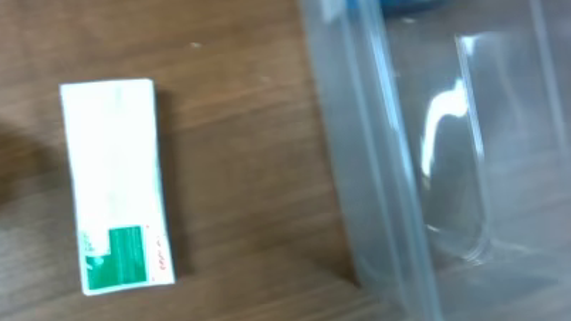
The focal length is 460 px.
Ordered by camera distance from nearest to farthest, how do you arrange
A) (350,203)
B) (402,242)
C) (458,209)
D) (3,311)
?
(402,242), (3,311), (350,203), (458,209)

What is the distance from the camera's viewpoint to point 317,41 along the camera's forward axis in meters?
0.310

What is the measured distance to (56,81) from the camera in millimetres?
274

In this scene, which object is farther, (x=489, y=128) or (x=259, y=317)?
(x=489, y=128)

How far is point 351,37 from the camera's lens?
0.250 m

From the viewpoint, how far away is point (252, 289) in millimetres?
293

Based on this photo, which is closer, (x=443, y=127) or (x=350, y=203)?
(x=350, y=203)

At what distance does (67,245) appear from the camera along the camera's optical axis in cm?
26.5

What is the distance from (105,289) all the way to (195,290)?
2.36 inches

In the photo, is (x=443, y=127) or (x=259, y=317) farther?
(x=443, y=127)

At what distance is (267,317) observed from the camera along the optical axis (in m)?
0.294

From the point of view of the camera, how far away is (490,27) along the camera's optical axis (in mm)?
360

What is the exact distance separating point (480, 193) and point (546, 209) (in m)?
0.045

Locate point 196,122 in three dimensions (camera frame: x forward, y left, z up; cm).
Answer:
(29.4, 5.7, 2.4)

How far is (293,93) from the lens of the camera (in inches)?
12.36

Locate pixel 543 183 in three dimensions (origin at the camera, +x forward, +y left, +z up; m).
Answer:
(0.308, -0.163, -0.016)

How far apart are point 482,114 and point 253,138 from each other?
0.170 meters

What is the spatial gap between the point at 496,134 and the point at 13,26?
1.094 feet

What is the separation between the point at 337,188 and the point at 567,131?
0.136 m

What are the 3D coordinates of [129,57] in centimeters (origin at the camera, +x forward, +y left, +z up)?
(28.7, 9.8, 6.5)

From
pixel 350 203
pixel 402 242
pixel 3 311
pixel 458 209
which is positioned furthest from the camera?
pixel 458 209

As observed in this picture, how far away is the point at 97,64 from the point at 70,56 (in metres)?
0.017

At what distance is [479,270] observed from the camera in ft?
1.108
